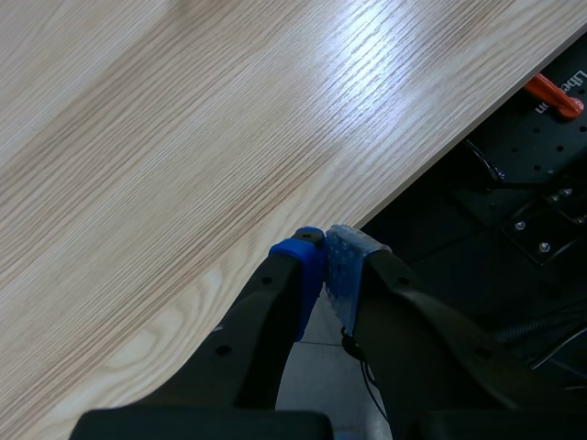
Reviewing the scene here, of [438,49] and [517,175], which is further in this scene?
[517,175]

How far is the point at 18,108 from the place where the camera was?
0.272 m

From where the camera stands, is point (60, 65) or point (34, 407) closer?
point (34, 407)

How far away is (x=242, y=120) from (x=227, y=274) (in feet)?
0.308

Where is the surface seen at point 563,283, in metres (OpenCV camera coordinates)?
(0.262, 0.056, 0.350)

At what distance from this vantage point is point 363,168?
0.197 m

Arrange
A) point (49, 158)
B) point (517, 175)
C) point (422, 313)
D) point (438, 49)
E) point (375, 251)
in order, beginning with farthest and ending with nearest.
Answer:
point (517, 175) → point (49, 158) → point (438, 49) → point (375, 251) → point (422, 313)

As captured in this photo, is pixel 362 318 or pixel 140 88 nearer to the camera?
pixel 362 318

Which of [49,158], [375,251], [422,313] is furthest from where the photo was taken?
[49,158]

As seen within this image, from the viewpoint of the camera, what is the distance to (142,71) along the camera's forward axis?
24.8 cm

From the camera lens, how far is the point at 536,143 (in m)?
0.367

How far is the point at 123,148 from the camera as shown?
241 mm

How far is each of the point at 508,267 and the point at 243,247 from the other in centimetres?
29.7

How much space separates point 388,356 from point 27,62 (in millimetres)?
339

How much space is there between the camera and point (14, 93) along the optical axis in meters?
0.276

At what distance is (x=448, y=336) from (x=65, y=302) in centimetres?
24.4

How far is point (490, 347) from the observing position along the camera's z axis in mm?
64

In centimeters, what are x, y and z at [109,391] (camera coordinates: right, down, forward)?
(-11.1, 9.8, 21.2)

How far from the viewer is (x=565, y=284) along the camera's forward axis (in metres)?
0.350

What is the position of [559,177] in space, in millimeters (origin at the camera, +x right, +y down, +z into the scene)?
(262, -49, 357)

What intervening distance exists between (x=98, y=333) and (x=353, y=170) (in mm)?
183

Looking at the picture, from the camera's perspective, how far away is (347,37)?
8.36 inches

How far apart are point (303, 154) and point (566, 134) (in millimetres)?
311
